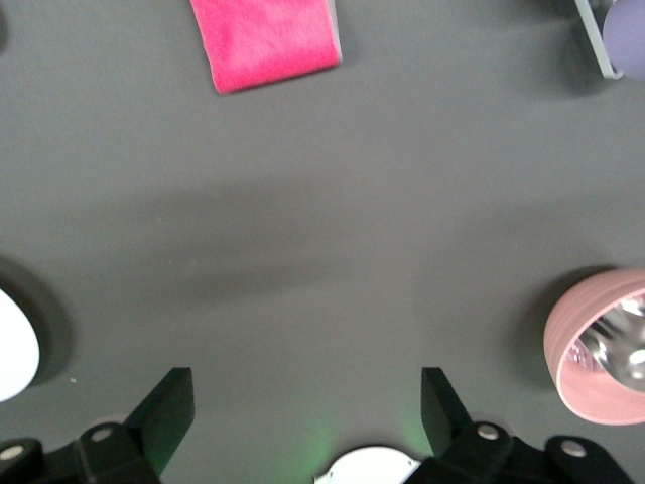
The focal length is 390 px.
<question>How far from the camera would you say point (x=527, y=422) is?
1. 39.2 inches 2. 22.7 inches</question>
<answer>2. 22.7 inches</answer>
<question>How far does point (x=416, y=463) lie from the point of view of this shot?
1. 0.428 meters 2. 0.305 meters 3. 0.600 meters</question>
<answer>3. 0.600 meters</answer>
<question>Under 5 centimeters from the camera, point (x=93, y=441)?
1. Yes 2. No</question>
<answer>2. No</answer>
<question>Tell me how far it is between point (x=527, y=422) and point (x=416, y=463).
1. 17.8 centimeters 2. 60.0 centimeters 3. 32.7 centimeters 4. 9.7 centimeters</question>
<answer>1. 17.8 centimeters</answer>
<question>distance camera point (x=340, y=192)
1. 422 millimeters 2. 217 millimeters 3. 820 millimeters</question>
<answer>1. 422 millimeters</answer>
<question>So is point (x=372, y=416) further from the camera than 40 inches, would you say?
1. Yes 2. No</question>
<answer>2. No</answer>
